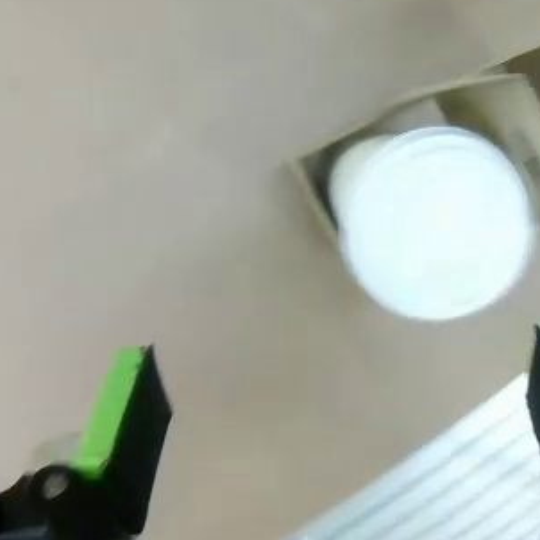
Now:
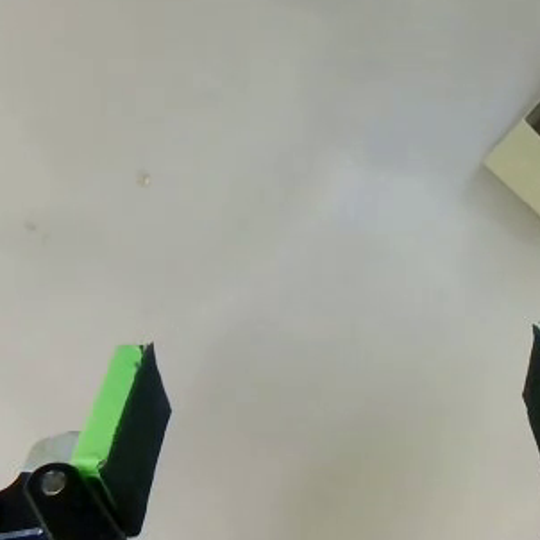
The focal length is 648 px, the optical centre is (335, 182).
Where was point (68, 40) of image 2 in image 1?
out of view
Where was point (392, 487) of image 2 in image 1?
hidden
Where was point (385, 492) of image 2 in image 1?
hidden
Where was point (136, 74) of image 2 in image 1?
out of view
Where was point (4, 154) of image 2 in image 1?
out of view
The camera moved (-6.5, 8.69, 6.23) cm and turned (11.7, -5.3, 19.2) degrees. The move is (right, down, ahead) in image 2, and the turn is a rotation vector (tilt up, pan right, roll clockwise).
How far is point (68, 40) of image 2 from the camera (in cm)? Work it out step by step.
Match in image 1: out of view, so can't triangulate
Estimated depth ≈ 40.2 cm
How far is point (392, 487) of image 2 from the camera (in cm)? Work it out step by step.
Match in image 1: hidden, so can't triangulate
Estimated depth ≈ 35.2 cm
